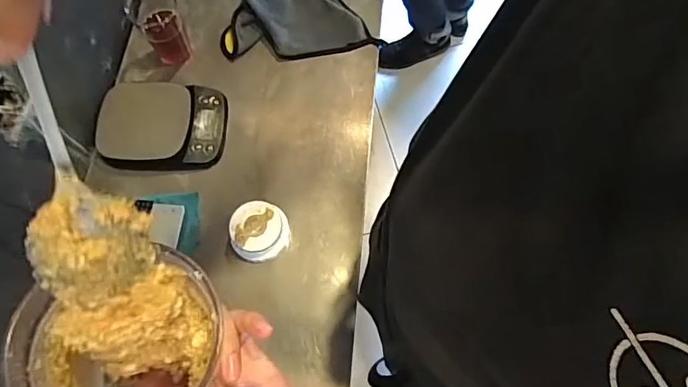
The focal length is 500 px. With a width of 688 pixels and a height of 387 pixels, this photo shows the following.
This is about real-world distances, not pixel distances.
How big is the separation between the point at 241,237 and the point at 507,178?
20.48 inches

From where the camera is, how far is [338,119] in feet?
2.781

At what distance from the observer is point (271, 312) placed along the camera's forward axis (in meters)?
0.729

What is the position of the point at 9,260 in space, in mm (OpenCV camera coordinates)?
(-420, 82, 641)

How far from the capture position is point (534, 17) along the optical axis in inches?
10.65

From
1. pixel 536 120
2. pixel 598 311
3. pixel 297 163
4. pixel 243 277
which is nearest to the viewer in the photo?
pixel 598 311

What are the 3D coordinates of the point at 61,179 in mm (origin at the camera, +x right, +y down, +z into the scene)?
(-106, -6, 190)

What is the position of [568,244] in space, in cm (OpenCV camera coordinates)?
(10.1, 2.2, 22.3)

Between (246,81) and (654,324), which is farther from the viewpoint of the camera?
(246,81)

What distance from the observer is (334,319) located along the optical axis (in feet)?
2.403

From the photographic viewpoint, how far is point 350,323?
2.414ft

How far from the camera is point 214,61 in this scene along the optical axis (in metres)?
0.872

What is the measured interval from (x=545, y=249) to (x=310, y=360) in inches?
21.38

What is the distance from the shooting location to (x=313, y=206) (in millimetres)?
794

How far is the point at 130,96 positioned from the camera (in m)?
0.805

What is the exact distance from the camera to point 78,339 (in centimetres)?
22.9

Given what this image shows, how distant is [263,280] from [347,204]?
17.4 centimetres

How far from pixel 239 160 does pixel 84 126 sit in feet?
0.819

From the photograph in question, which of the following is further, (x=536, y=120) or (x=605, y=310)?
(x=536, y=120)

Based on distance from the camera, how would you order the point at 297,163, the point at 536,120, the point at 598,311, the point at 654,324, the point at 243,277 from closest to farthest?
the point at 654,324 → the point at 598,311 → the point at 536,120 → the point at 243,277 → the point at 297,163

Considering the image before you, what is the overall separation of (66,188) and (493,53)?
0.827 ft

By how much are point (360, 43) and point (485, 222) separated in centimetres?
66.5
